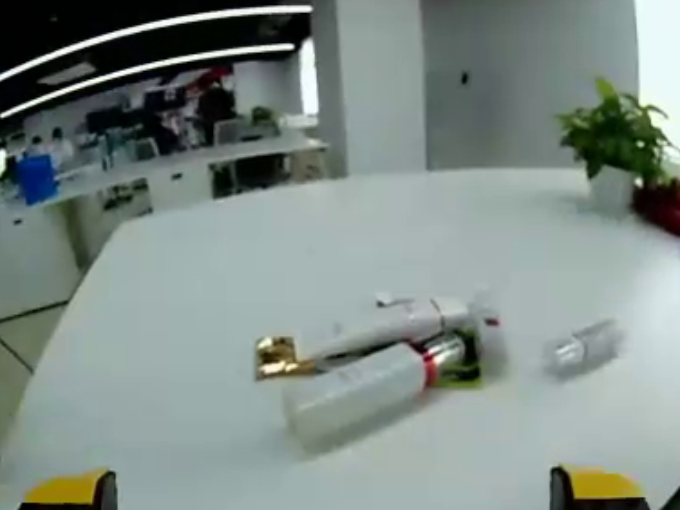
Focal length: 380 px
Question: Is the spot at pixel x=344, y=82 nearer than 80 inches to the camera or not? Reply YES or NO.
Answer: NO.

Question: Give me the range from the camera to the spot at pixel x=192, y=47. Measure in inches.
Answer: 179.1 inches.

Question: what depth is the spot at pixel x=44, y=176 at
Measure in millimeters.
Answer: 2107 millimeters.

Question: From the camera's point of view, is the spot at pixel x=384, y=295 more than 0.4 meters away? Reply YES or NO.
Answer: YES.

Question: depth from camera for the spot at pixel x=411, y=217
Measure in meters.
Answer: 0.818 meters.

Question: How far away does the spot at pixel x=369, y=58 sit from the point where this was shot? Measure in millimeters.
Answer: 2576 millimeters.

